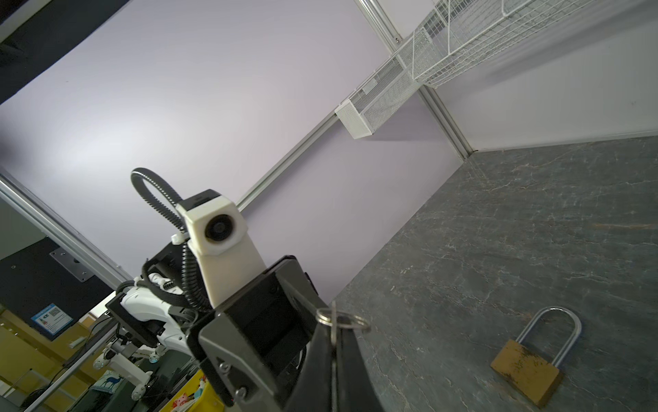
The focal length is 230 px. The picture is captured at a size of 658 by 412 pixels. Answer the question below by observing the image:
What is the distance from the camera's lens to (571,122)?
19.42 inches

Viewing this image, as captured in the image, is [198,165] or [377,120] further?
[198,165]

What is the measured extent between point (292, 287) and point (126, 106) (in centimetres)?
73.6

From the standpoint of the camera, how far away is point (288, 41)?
67.6 cm

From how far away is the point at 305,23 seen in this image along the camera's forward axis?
0.681 m

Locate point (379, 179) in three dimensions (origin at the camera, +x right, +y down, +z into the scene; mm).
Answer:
(152, -59, 757)

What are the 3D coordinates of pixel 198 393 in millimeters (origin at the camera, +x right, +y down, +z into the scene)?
(-397, 539, 680)

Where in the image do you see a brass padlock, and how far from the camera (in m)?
(526, 371), 0.270 m

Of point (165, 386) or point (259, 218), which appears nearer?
point (259, 218)

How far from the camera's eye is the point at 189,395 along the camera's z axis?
0.722m

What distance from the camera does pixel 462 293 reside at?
16.43 inches

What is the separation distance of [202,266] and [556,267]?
0.460 metres

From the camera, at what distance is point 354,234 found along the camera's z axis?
754 millimetres

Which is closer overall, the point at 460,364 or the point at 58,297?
the point at 460,364

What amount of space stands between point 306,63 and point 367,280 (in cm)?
61.8

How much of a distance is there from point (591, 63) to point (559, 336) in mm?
443

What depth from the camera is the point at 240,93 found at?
2.172 ft

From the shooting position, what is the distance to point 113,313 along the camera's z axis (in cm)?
38.1
